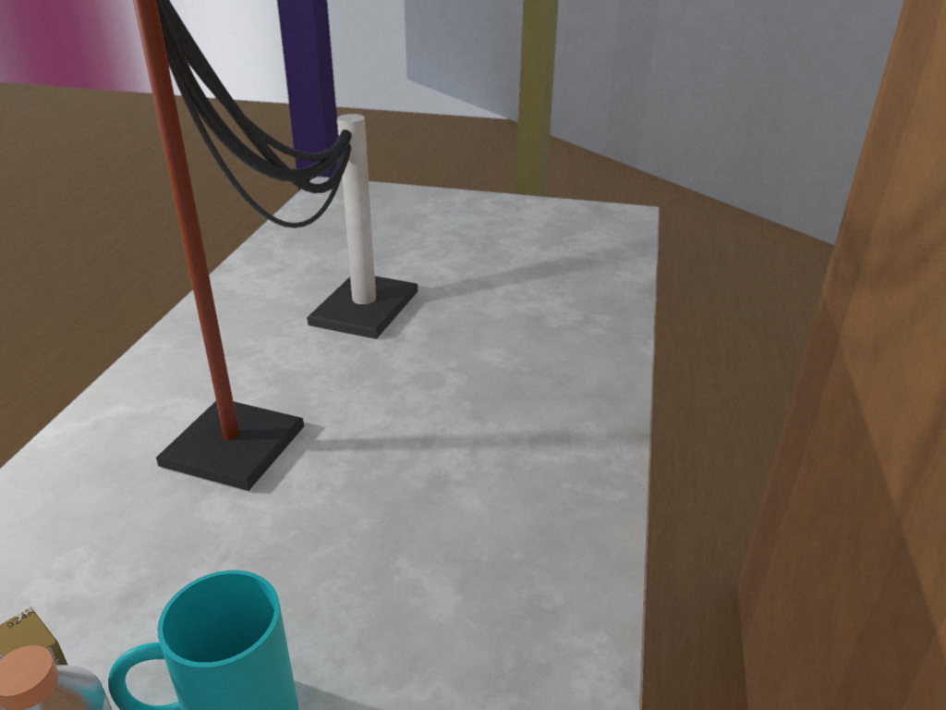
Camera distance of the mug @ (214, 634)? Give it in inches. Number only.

20.7

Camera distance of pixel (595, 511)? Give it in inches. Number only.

27.5

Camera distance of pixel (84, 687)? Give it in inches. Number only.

17.2

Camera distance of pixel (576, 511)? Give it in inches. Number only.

27.5

